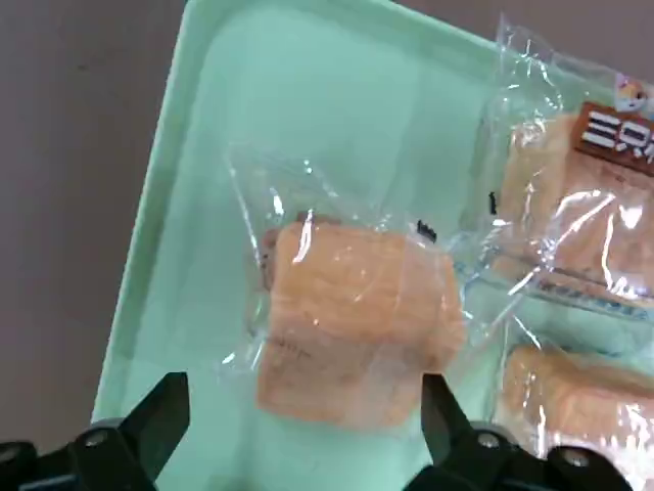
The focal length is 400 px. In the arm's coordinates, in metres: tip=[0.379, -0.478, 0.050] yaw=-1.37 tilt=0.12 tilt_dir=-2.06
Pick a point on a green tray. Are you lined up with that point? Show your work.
Green tray: at (369, 87)
Going straight down, the gripper lands at: (307, 379)
Gap right in the picture ≈ 0.031 m
Gap up in the picture ≈ 0.117 m
Picture right, in the arm's axes = (cos(yaw), sin(yaw)) = (cos(-1.37), sin(-1.37)) = (0.199, -0.980)
Picture up, in the arm's axes = (-sin(yaw), cos(yaw)) = (0.980, 0.199)
Move = gap right × picture right + gap up × picture up = 0.031 × (0.199, -0.980) + 0.117 × (0.980, 0.199) = (0.121, -0.007) m
New position = tip + move = (0.379, -0.478) + (0.121, -0.007) = (0.500, -0.485) m
Length of the move = √(0.121² + (-0.007)²) = 0.121 m
Lined up (within 0.02 m)? 0.121 ≥ 0.02, so no
